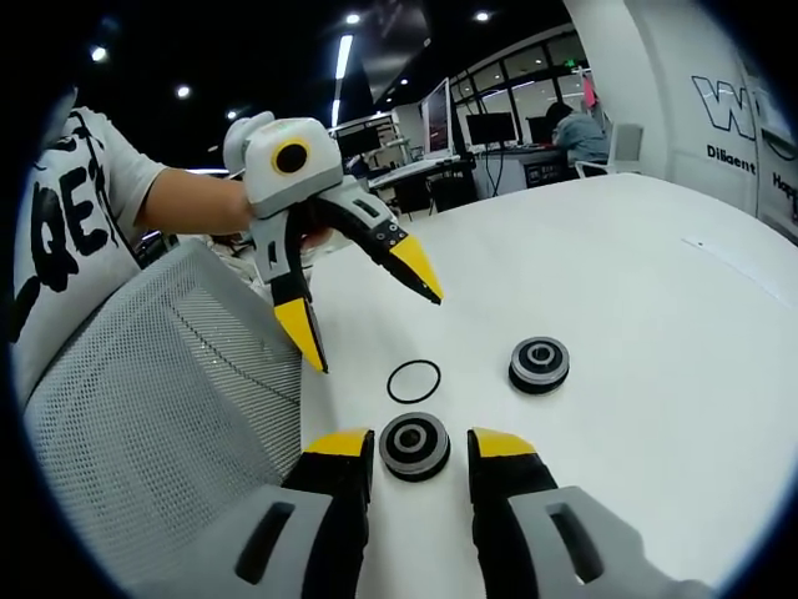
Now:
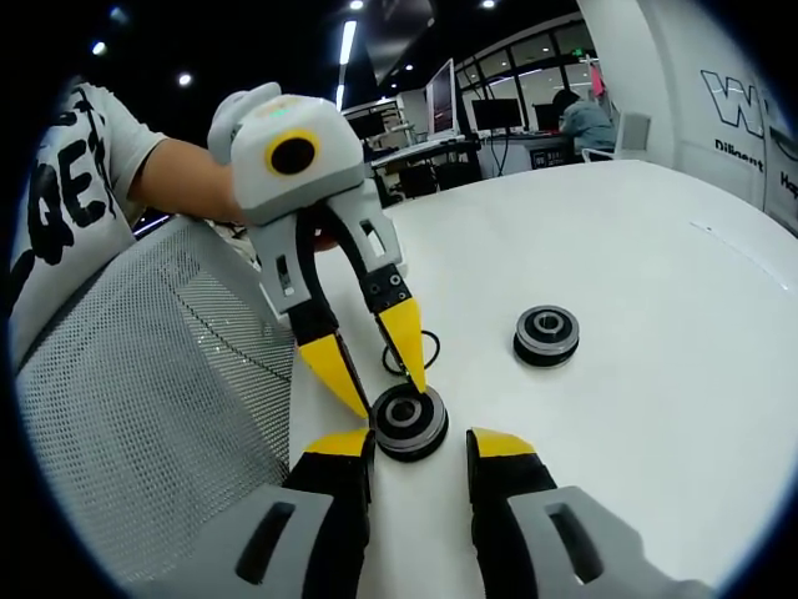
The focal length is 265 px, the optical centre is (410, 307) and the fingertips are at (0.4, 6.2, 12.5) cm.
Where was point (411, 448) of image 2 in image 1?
[417, 471]
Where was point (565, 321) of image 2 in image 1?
[556, 352]
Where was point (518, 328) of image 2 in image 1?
[512, 359]
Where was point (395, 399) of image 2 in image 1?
[403, 427]
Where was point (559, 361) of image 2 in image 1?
[551, 388]
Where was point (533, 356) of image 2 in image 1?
[526, 385]
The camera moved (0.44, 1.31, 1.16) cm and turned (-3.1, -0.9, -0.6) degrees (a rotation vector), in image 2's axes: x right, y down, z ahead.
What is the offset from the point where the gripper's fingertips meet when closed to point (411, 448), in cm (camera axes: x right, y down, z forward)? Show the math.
Same point in image 1: (417, 471)
Lens distortion: too large to triangulate
Estimated depth ~ 11.5 cm
Right of the camera ~ 0.1 cm
Down from the camera ~ 6.8 cm
Offset = (right, down, depth) - fingertips = (0.1, 6.8, 11.5) - (0.4, 6.2, 12.5) = (-0.3, 0.6, -1.0) cm
Would the fingertips close on that exact spot? yes
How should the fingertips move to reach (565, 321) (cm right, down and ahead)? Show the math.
Same point in image 1: (556, 352)
Lens distortion: too large to triangulate
Estimated depth ~ 14.5 cm
Right of the camera ~ 9.7 cm
Down from the camera ~ 0.9 cm
Offset = (right, down, depth) - fingertips = (9.7, 0.9, 14.5) - (0.4, 6.2, 12.5) = (9.3, -5.3, 2.0) cm
Would the fingertips close on that exact spot? no
